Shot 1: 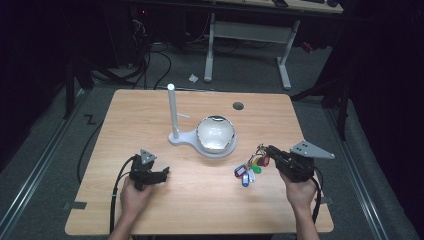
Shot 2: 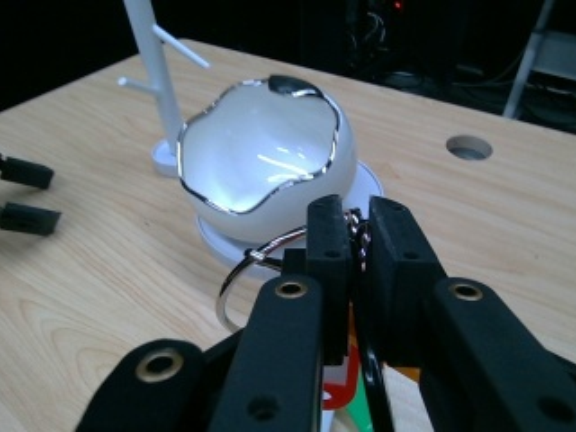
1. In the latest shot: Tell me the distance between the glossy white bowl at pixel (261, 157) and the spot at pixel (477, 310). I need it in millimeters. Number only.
287
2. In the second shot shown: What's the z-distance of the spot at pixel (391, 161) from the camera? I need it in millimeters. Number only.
403
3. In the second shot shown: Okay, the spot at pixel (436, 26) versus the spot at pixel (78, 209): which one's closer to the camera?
spot at pixel (78, 209)
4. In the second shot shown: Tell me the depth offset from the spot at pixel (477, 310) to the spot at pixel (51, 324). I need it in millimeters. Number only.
232
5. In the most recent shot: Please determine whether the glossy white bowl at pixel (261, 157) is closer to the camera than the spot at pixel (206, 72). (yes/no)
Yes
